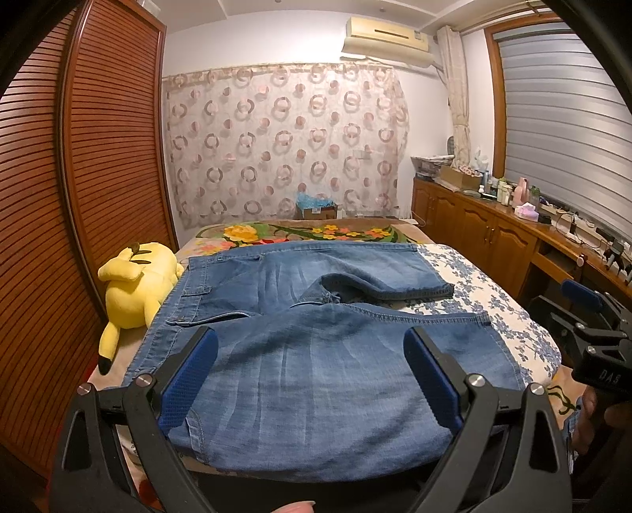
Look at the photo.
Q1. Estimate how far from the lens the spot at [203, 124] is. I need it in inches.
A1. Looks like 66.8 in.

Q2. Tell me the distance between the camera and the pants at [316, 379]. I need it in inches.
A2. Close to 9.6 in.

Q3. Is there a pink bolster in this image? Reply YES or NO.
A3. NO

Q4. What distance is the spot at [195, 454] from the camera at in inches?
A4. 6.1 in from the camera.

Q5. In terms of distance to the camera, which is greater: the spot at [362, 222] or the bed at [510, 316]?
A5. The spot at [362, 222] is the farther one.

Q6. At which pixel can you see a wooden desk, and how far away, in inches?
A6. [514, 225], 40.5 in

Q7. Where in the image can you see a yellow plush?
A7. [134, 288]

